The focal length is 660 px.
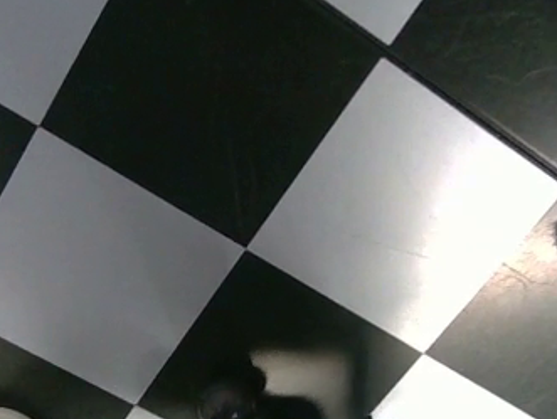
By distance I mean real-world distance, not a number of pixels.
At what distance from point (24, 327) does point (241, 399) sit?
0.109 feet

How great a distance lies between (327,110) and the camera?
0.085m

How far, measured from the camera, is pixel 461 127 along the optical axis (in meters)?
0.086

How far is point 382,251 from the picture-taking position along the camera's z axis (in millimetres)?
92

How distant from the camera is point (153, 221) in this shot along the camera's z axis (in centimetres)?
9.0

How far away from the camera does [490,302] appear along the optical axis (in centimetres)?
9.5

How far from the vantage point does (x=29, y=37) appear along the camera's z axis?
0.267 feet

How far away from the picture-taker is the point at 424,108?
8.5 cm

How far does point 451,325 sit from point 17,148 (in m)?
0.065

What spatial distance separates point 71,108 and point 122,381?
0.137 feet

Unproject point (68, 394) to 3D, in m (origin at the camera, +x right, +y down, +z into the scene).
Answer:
(-0.032, 0.028, 0.100)

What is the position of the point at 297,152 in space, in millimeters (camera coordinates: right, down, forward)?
(2, -7, 87)

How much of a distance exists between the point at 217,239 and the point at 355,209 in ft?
0.064

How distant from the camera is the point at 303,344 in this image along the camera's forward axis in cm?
9.8

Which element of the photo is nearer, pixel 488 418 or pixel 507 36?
pixel 507 36

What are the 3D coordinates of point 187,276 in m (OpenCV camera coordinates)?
(-0.013, 0.010, 0.093)

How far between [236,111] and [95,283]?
0.032 m

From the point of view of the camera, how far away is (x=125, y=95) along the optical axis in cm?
8.4
